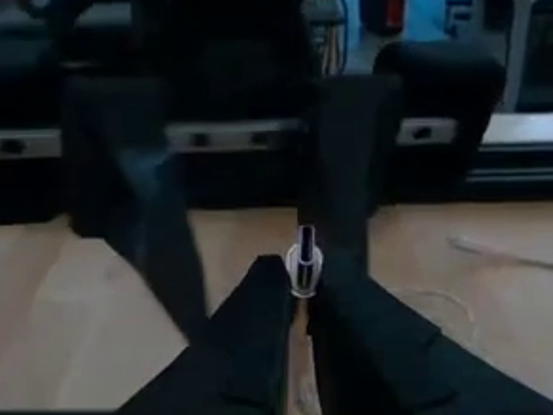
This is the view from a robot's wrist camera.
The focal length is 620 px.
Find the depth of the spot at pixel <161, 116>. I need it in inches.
around 6.5 in

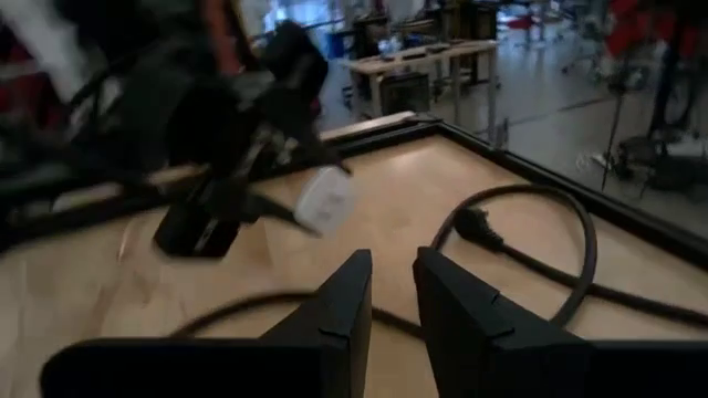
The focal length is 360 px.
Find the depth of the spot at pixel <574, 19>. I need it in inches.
around 178.8 in

